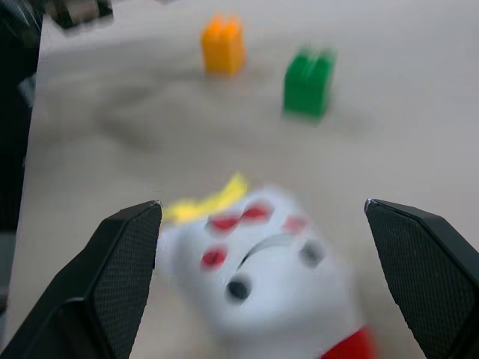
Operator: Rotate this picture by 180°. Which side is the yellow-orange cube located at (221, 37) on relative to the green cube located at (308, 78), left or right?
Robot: right
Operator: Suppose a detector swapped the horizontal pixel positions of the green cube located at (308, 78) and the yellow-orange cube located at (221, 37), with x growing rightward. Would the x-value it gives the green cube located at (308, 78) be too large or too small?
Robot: too small
